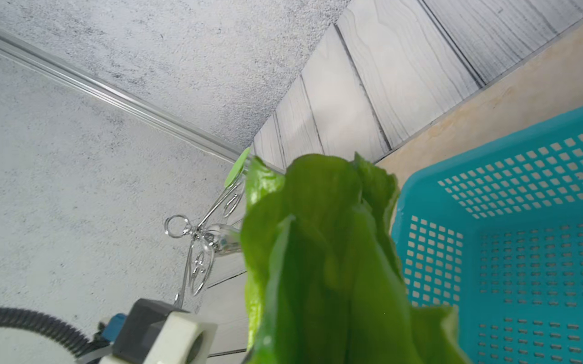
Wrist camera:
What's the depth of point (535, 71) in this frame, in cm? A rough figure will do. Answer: About 36 cm from the camera.
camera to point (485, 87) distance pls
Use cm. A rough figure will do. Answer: It's about 43 cm away.
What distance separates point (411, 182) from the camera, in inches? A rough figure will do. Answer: I'd say 14 in.
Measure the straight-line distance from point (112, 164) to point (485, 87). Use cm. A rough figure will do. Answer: It's about 76 cm.
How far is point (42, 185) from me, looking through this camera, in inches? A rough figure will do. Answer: It's about 26 in away.
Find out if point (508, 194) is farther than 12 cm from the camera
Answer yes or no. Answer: Yes.
